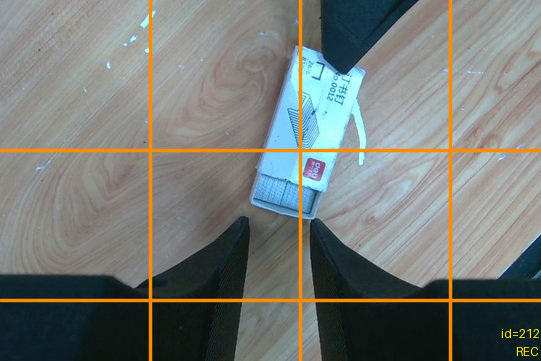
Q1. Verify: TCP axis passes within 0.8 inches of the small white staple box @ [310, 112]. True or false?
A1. false

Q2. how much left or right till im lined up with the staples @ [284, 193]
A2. right: 0.1 inches

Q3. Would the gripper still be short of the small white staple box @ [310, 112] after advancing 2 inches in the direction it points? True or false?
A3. false

